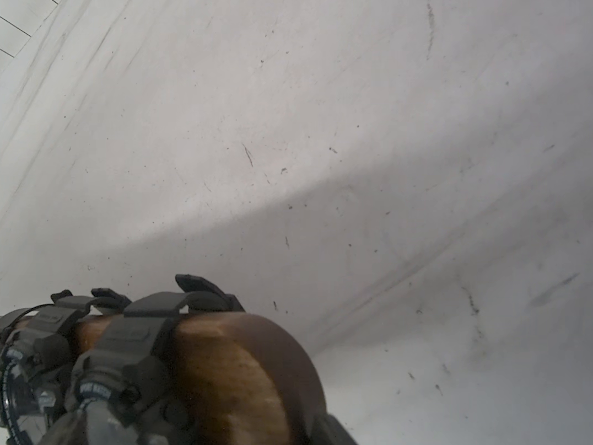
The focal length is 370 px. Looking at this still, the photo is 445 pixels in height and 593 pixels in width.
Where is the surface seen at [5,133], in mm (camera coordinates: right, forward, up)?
(-449, 481, 130)

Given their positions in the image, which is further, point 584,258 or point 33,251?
point 33,251

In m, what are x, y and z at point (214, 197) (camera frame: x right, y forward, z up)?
(-0.058, 0.250, 0.016)

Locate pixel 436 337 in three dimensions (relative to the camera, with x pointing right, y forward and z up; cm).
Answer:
(5.6, 17.9, -4.6)

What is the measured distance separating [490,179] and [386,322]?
0.072 metres

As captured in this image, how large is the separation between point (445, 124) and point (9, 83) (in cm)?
65.1

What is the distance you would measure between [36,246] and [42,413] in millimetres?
311

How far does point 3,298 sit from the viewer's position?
37.6 cm

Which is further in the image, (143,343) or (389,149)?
(389,149)

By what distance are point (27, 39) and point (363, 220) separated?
593mm

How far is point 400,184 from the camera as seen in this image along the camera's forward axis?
198mm

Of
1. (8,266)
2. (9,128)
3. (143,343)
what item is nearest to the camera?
(143,343)

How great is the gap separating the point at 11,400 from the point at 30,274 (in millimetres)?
282

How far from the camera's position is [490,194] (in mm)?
181

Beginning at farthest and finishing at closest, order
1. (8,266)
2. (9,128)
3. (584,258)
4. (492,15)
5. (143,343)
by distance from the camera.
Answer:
(9,128) > (8,266) > (492,15) > (584,258) > (143,343)

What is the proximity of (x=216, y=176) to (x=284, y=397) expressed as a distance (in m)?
0.179

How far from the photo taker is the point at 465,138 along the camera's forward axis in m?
0.191

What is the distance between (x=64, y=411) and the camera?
4.84 inches

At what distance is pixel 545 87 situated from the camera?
0.183m

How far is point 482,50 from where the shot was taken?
0.647 feet

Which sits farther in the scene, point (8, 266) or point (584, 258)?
point (8, 266)

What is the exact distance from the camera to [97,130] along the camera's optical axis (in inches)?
13.74

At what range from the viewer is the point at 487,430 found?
0.542ft
